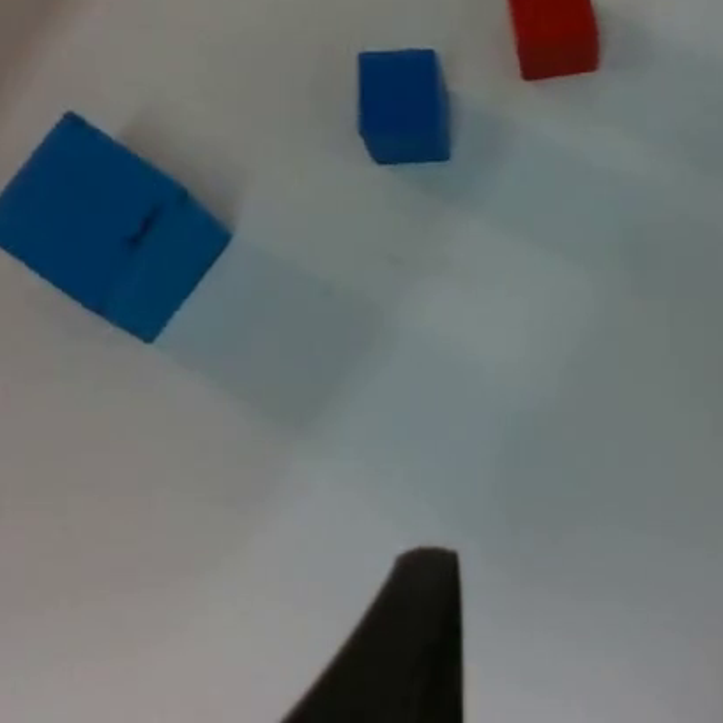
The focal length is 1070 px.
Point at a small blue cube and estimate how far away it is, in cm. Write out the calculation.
Location: (405, 105)
Endpoints: (404, 50), (404, 163)
Size in the image = 163 - 50 = 113 px
True size: about 4.0 cm
Depth = focal length * true size / size in the image = 1070 * 4.0 / 113 = 37.9 cm
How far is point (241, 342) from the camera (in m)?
0.383
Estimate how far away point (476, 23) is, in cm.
41.1
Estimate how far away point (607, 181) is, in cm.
39.1
